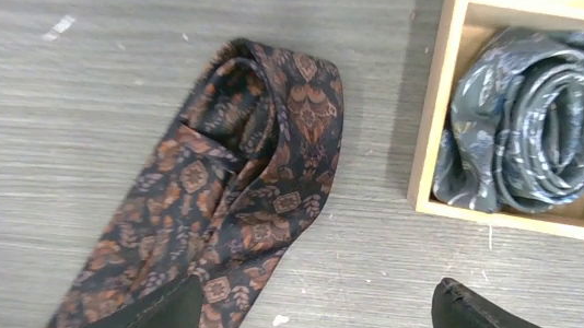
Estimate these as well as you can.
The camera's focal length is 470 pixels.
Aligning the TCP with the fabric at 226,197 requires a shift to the left.
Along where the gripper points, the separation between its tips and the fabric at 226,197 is 12 cm.
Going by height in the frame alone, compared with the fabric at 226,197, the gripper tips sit lower.
